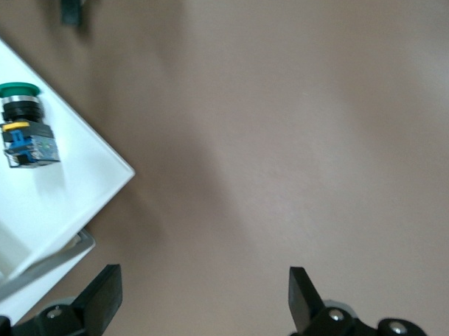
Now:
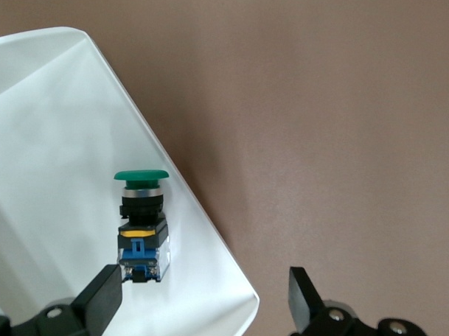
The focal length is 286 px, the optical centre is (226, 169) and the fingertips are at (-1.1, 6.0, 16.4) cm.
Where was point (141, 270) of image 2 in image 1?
[23, 154]
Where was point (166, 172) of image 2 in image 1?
[36, 87]
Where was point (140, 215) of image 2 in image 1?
[17, 115]
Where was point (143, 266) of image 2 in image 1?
[25, 152]
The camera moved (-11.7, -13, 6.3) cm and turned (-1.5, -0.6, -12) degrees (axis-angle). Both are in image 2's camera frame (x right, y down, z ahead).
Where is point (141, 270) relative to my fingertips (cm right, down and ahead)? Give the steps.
Match in image 1: (23, 154)
Lens distortion: small
With the camera's turn undone = (23, 154) rotated by (1.5, 0.6, 12) degrees = (35, 105)
Parallax in y = 105 - 270 = -165 px
Pixels from centre = 105 - 169 = -64 px
Depth = (focal length * move down - pixels from centre * move ahead) / parallax = (286 * (-13) - (-64) * 6.3) / (-165) = (-3718 - (-403.2)) / (-165) = -3314.8 / (-165) = 20.1 cm
Right of the camera = (x - centre x) * depth / focal length = (141 - 226) * 20.1 / 286 = -6.0 cm
Down from the camera = (y - centre y) * depth / focal length = (270 - 169) * 20.1 / 286 = 7.1 cm
Offset = (right, down, depth) - fingertips = (-6.0, 7.1, 20.1) - (-1.1, 6.0, 16.4) = (-4.9, 1.1, 3.7) cm
Would closing now pinch that exact spot? no
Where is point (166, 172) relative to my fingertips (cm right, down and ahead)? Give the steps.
Match in image 1: (36, 87)
Lens distortion: small
With the camera's turn undone = (36, 87) rotated by (1.5, 0.6, 12) degrees = (60, 42)
Parallax in y = 42 - 172 = -130 px
Pixels from centre = 42 - 169 = -127 px
Depth = (focal length * move down - pixels from centre * move ahead) / parallax = (286 * (-13) - (-127) * 6.3) / (-130) = (-3718 - (-800.1)) / (-130) = -2917.9 / (-130) = 22.4 cm
Right of the camera = (x - centre x) * depth / focal length = (166 - 226) * 22.4 / 286 = -4.7 cm
Down from the camera = (y - centre y) * depth / focal length = (172 - 169) * 22.4 / 286 = 0.2 cm
Offset = (right, down, depth) - fingertips = (-4.7, 0.2, 22.4) - (-1.1, 6.0, 16.4) = (-3.6, -5.8, 6.0) cm
Would closing now pinch that exact spot? no
